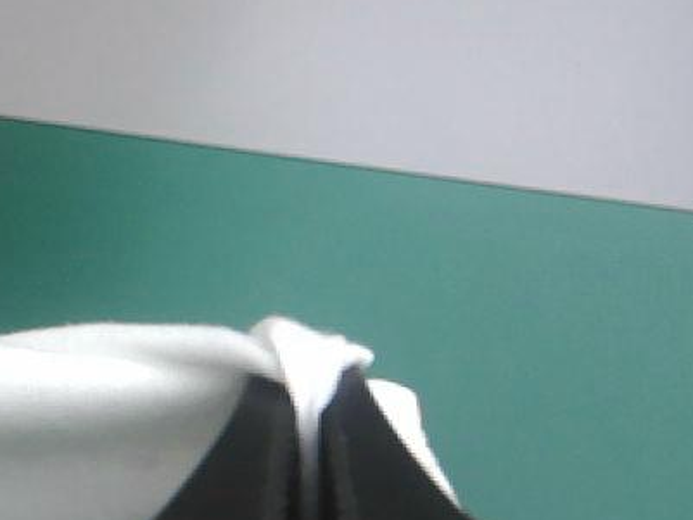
> Could you figure out which of the spot at (386, 189) and the spot at (306, 6) is farther away?
spot at (306, 6)
> Work out how far the spot at (427, 182) is from the camera's viewpoint. Report lengths in mm. Digits only.
617
> At what distance from the camera does the spot at (457, 351) appear? Report lengths in mm. Digits only.
547
> What's the distance to the spot at (600, 386) from the camera position? Report lengths in mm. Digits only.
547
> Estimate the distance between the camera and the spot at (54, 268). Report lengths in mm. Digits only.
543
> Compute the norm of the vector from the spot at (386, 189) to the spot at (600, 386). Report lengths in mm. Digits only.
190
> What's the camera depth reading for the spot at (612, 361)? Report lengths in mm. Digits only.
556
